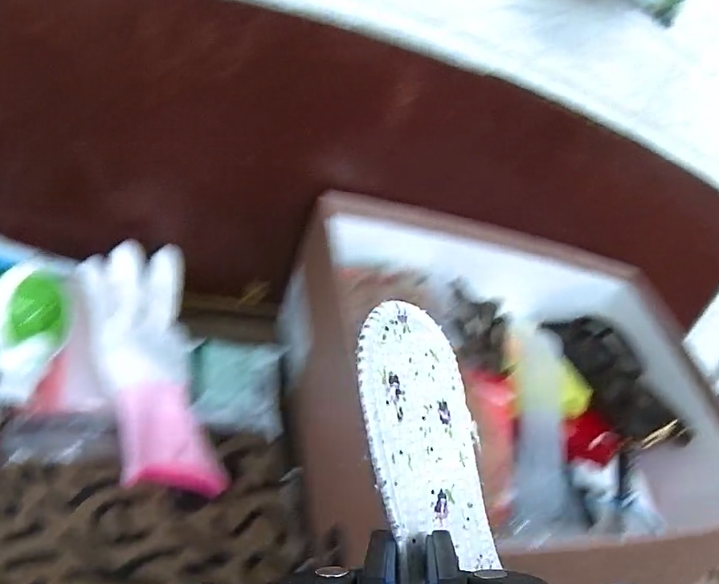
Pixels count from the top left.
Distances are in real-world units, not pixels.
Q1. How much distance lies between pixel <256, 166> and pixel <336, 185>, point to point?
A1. 57 millimetres

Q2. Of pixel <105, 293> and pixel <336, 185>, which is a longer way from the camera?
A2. Pixel <336, 185>

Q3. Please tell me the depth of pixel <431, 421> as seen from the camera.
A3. 151 millimetres

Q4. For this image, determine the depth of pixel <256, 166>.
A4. 395 millimetres

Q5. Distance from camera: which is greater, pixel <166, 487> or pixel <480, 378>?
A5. Pixel <480, 378>

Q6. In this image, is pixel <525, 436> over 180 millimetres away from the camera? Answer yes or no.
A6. Yes

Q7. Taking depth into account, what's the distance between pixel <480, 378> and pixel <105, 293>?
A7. 246 millimetres

